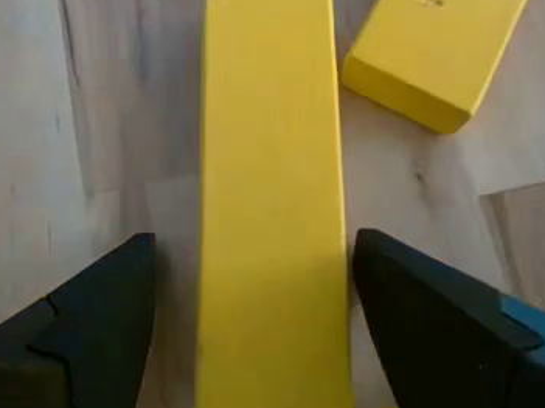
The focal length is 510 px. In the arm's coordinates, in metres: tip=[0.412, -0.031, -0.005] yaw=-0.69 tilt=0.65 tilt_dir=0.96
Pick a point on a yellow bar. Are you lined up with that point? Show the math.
Yellow bar: at (272, 196)
Where the gripper would land if it went straight down: (264, 251)
Error right in the image ≈ 0.002 m
Error up in the image ≈ 0.009 m
Image right, in the arm's axes = (cos(yaw), sin(yaw)) = (cos(-0.69), sin(-0.69)) = (0.771, -0.637)
Image up, in the arm's axes = (-sin(yaw), cos(yaw)) = (0.637, 0.771)
Move = error right × image right + error up × image up = 0.002 × (0.771, -0.637) + 0.009 × (0.637, 0.771) = (0.007, 0.006) m
New position = tip + move = (0.412, -0.031) + (0.007, 0.006) = (0.419, -0.025) m
Length of the move = √(0.007² + 0.006²) = 0.009 m
Lined up (within 0.02 m)? 0.009 < 0.02, so yes
